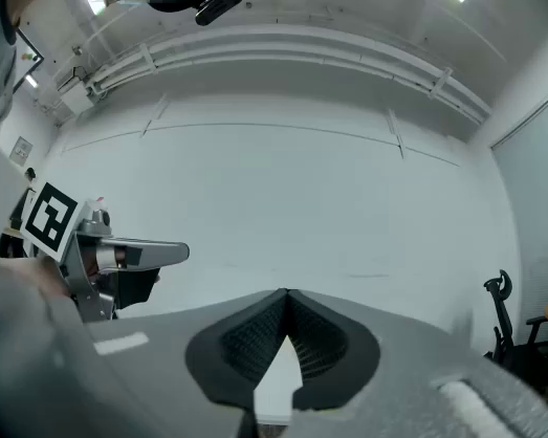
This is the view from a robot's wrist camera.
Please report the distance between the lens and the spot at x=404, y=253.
82.9 centimetres
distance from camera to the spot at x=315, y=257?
86.5 centimetres
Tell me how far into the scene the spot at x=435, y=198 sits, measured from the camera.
90.8 centimetres
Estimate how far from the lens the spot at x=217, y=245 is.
90.9 centimetres
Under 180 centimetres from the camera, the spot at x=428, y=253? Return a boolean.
True
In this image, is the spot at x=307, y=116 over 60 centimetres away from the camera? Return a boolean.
True
